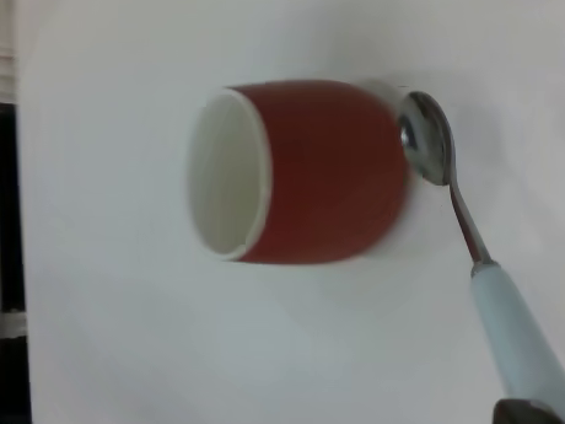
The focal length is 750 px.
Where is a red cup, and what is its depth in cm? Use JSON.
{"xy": [300, 170], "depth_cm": 31.8}
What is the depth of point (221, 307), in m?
0.516
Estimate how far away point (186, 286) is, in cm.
55.5
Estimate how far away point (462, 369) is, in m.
0.347
